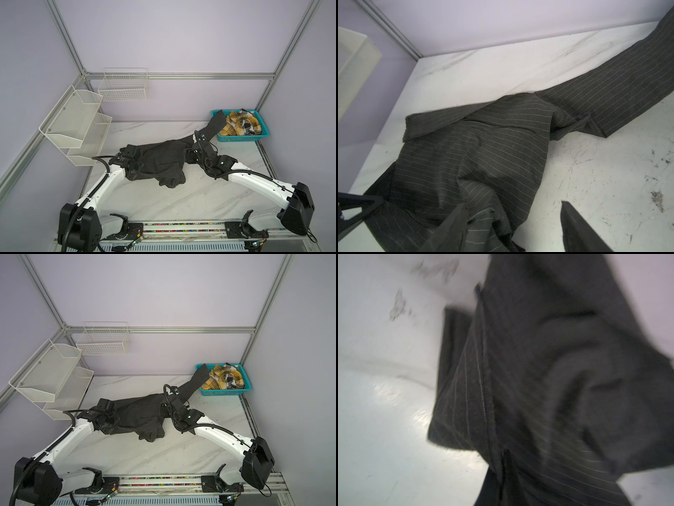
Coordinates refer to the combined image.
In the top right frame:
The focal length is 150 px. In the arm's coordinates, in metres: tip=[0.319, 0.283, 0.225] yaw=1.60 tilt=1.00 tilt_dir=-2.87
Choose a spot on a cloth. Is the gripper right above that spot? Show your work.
Cloth: at (474, 147)
Spot straight below the gripper: (550, 210)
Gap right in the picture ≈ -0.170 m
Gap up in the picture ≈ 0.132 m
Picture right, in the arm's axes = (cos(yaw), sin(yaw)) = (cos(1.60), sin(1.60)) = (-0.029, 1.000)
Picture up, in the arm's axes = (-sin(yaw), cos(yaw)) = (-1.000, -0.029)
Move = gap right · picture right + gap up · picture up = -0.170 · (-0.029, 1.000) + 0.132 · (-1.000, -0.029) = (-0.127, -0.174) m
New position = tip + move = (0.319, 0.283) + (-0.127, -0.174) = (0.192, 0.109) m
Length of the move = √((-0.127)² + (-0.174)²) = 0.215 m
Lined up (within 0.02 m)? 0.215 ≥ 0.02, so no
